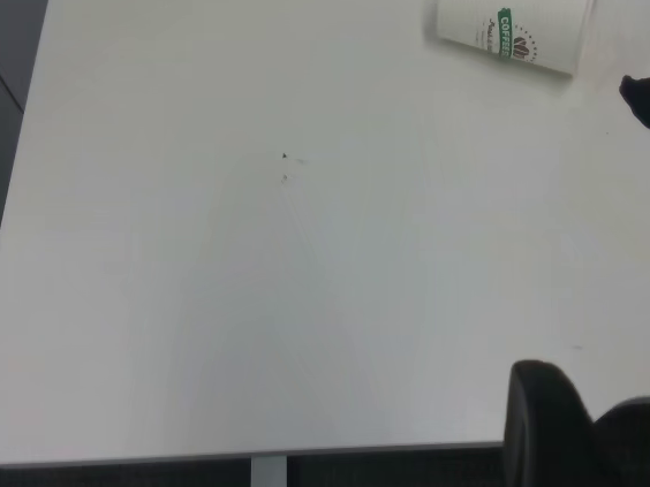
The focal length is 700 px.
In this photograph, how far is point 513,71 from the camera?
23.61 inches

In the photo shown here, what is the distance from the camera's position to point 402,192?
0.549 metres

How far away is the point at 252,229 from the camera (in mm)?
540

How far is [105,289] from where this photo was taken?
1.714 ft

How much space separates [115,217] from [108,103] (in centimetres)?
11.2

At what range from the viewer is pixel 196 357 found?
0.495 metres

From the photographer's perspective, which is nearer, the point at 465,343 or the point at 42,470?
the point at 465,343

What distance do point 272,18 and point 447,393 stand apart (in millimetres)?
368

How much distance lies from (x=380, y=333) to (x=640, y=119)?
0.926ft

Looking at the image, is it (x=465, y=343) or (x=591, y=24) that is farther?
(x=591, y=24)

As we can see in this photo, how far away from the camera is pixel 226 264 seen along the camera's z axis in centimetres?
52.7

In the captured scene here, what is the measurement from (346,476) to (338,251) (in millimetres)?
787

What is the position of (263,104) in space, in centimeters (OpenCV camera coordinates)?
(-5.1, -11.7, 59.5)

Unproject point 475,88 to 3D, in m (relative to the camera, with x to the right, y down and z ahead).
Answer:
(0.127, -0.131, 0.593)

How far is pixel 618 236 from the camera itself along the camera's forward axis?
0.523 metres

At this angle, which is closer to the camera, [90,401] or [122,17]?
[90,401]

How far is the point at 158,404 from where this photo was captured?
1.577 ft
